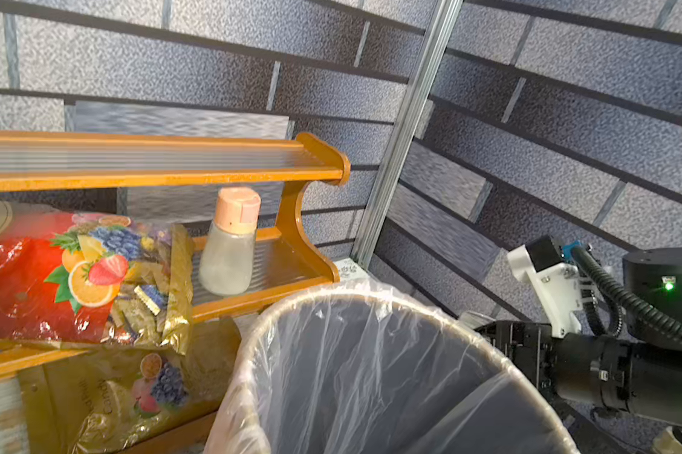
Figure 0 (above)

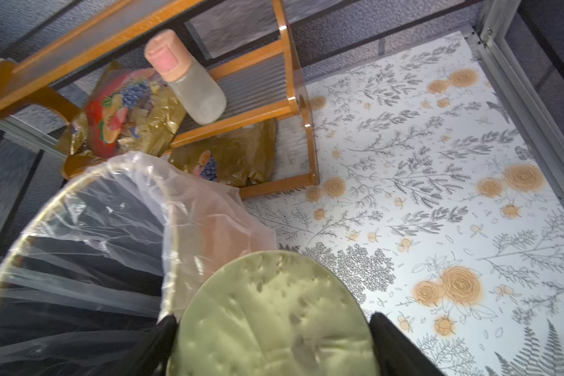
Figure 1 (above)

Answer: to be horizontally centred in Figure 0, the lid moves right.
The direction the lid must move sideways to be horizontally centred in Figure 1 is right.
